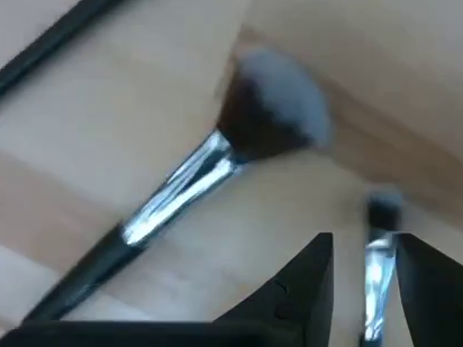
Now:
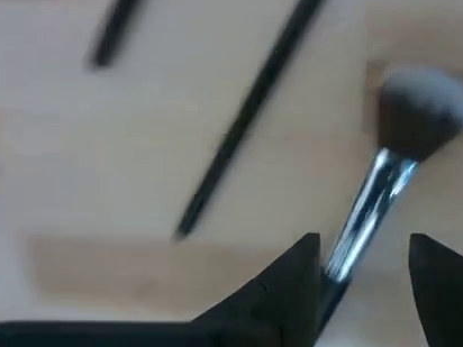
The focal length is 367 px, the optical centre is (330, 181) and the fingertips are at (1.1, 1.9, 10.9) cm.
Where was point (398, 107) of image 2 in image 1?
[247, 93]
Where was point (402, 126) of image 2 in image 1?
[244, 117]
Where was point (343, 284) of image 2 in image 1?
[134, 249]
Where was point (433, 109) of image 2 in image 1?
[278, 116]
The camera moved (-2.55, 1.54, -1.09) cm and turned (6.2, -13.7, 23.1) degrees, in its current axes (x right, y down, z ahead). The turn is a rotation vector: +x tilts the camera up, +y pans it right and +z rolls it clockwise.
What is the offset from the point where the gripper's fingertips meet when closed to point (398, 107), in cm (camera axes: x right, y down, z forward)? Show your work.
Same point in image 1: (247, 93)
Lens distortion: small
Without the rotation = (247, 93) rotated by (-6.2, 13.7, -23.1) degrees = (316, 156)
Disparity in x = 316 - 398 = -82 px
Pixels from centre = 316 - 330 = -14 px
Depth = (focal length · move right - pixels from centre · move ahead) / disparity = (367 · (-2.55) - (-14) · (-1.09)) / (-82) = (-935.85 - 15.26) / (-82) = -951.11 / (-82) = 11.6 cm
Right of the camera = (x - centre x) · depth / focal length = (398 - 330) · 11.6 / 367 = 2.1 cm
Down from the camera = (y - centre y) · depth / focal length = (107 - 181) · 11.6 / 367 = -2.3 cm
From the fingertips = (right, down, depth) - fingertips = (2.1, -2.3, 11.6) - (1.1, 1.9, 10.9) = (1.0, -4.2, 0.7) cm
Would closing now pinch that exact spot? no
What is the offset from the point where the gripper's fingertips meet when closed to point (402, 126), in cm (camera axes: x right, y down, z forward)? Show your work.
Same point in image 1: (244, 117)
Lens distortion: small
Without the rotation = (244, 117) rotated by (-6.2, 13.7, -23.1) degrees = (322, 178)
Disparity in x = 322 - 402 = -80 px
Pixels from centre = 322 - 330 = -8 px
Depth = (focal length · move right - pixels from centre · move ahead) / disparity = (367 · (-2.55) - (-8) · (-1.09)) / (-80) = (-935.85 - 8.72) / (-80) = -944.57 / (-80) = 11.8 cm
Right of the camera = (x - centre x) · depth / focal length = (402 - 330) · 11.8 / 367 = 2.3 cm
Down from the camera = (y - centre y) · depth / focal length = (126 - 181) · 11.8 / 367 = -1.8 cm
From the fingertips = (right, down, depth) - fingertips = (2.3, -1.8, 11.8) - (1.1, 1.9, 10.9) = (1.2, -3.7, 0.9) cm
Would closing now pinch that exact spot? no
